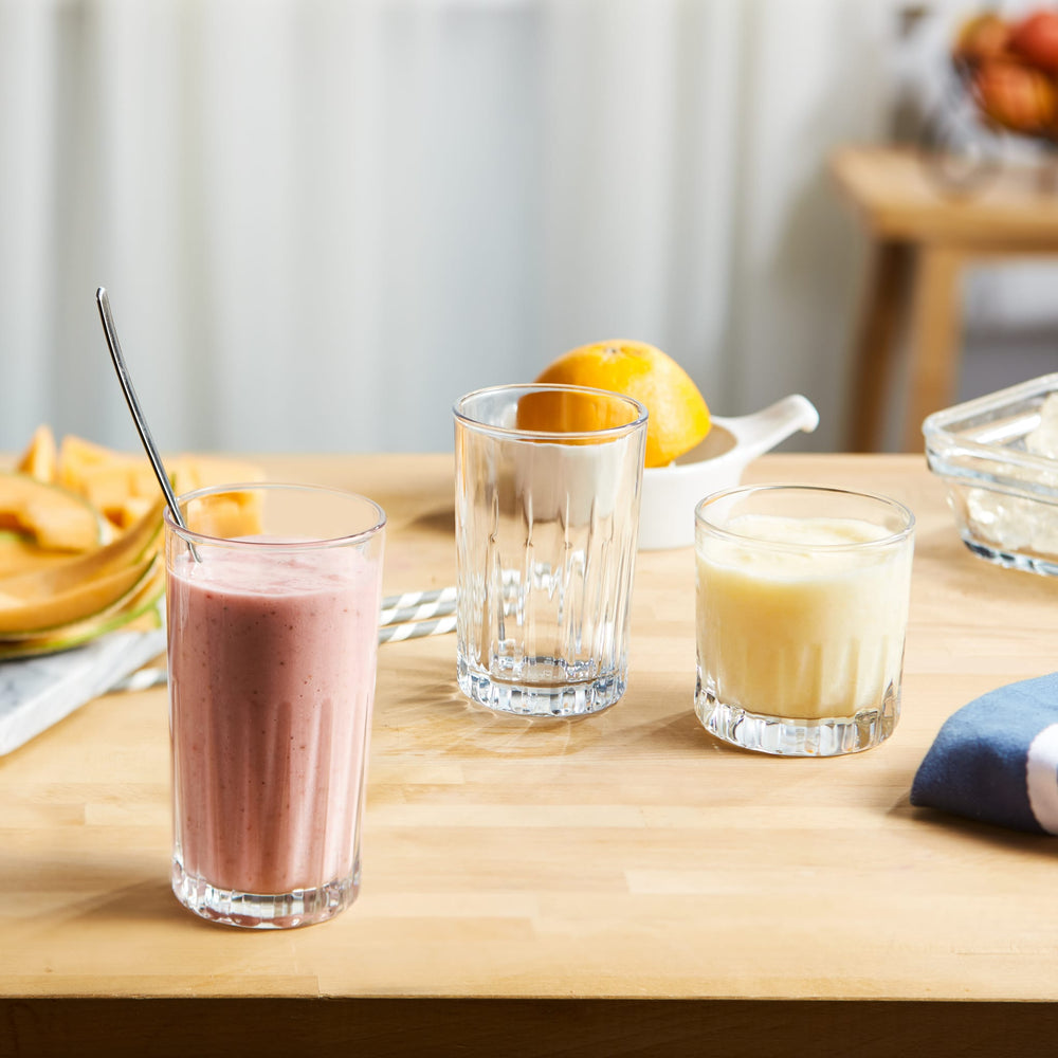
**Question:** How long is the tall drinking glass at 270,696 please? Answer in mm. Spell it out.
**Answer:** one hundred forty-six millimetres

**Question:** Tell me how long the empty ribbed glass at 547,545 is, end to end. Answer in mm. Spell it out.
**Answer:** one hundred thirty-five millimetres

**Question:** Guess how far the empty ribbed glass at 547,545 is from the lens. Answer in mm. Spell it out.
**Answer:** eight hundred ninety-five millimetres

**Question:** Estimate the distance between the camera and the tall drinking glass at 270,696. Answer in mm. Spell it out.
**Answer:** seven hundred fourteen millimetres

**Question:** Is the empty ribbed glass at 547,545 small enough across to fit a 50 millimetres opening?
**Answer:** no

